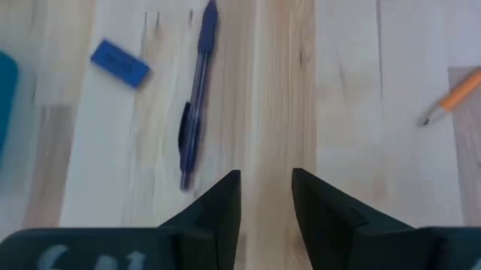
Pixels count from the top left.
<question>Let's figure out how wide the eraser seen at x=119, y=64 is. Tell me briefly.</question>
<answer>Roughly 20 mm.</answer>
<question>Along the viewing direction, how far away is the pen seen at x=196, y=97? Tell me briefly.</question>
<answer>174 mm, roughly.</answer>
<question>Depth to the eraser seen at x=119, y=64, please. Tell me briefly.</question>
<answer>The camera is 180 mm from the eraser seen at x=119, y=64.</answer>
